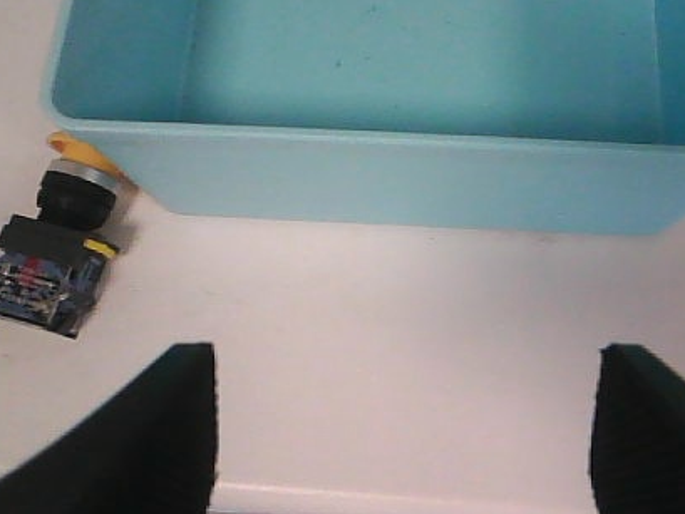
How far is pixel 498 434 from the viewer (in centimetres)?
33.2

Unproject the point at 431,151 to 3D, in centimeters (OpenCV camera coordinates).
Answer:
(2.9, -3.5, 27.0)

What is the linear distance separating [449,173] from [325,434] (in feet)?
0.39

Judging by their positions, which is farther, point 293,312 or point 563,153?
point 293,312

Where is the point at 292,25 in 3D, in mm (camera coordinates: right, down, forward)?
(-24, -109, 387)

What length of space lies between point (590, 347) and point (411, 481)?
0.09 m

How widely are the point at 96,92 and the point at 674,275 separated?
0.24 m

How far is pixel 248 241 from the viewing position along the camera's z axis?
0.36 m

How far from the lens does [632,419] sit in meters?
0.10

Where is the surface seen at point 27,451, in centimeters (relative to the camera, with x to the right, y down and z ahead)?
(-12.3, 7.6, 34.3)

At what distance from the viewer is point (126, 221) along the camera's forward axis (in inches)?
14.39

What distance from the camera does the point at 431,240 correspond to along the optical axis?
14.07 inches

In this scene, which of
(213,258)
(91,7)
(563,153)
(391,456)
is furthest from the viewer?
(213,258)

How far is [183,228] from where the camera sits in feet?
1.19

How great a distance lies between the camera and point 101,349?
0.35 meters

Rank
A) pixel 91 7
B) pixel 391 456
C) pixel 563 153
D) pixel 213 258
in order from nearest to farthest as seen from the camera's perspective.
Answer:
pixel 563 153 → pixel 91 7 → pixel 391 456 → pixel 213 258

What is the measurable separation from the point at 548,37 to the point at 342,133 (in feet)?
0.54

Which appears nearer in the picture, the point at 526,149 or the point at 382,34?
the point at 526,149

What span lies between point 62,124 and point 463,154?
12.8cm

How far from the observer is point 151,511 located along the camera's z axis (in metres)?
0.09

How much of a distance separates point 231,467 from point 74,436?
0.835ft

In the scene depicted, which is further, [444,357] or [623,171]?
[444,357]

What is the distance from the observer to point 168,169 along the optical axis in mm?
304
